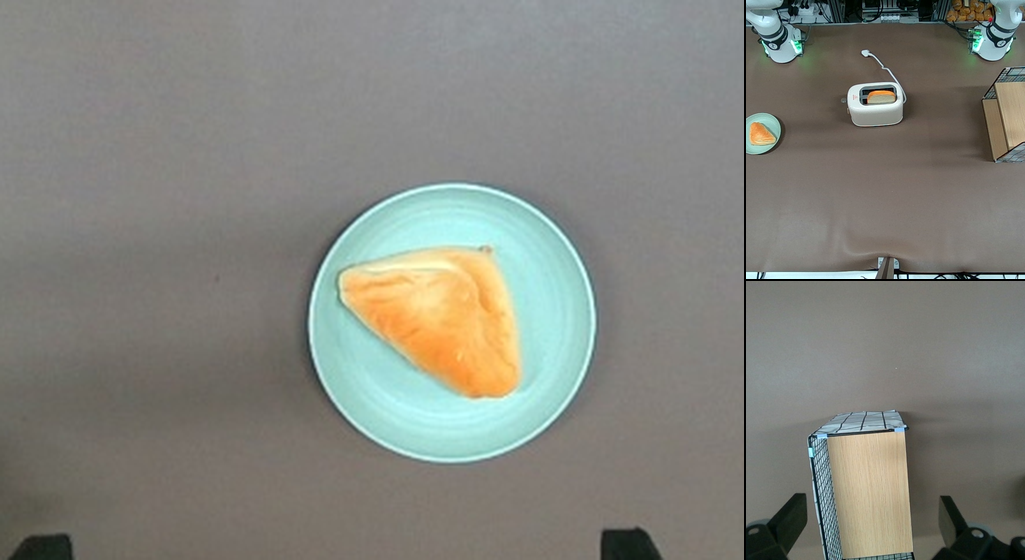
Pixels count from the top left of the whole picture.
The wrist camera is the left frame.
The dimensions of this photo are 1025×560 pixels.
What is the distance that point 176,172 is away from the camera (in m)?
0.64

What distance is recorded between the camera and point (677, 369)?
26.02 inches

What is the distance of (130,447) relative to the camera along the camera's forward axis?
2.233ft

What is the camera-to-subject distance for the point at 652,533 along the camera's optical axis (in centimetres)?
68.6

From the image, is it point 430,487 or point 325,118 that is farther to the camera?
point 430,487

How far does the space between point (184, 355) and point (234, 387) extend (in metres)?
0.04

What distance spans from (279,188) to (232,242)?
0.05 meters

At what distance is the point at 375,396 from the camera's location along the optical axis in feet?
2.17

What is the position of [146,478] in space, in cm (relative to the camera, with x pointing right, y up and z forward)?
(-16.8, -14.8, 68.5)

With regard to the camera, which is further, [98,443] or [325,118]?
[98,443]

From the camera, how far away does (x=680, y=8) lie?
2.006ft

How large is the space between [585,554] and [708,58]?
382mm

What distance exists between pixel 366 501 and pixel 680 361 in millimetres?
257

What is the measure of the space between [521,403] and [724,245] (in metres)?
0.19

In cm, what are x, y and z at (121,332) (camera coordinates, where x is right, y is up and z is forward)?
(-18.3, -3.7, 66.4)

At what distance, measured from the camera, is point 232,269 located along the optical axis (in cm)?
65.3

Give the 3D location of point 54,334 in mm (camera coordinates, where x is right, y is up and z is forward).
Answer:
(-233, -39, 665)

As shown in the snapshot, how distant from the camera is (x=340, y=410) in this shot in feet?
2.19

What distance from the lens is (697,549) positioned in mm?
688

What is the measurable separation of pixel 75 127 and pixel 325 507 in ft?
1.10

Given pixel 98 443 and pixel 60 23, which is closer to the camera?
pixel 60 23
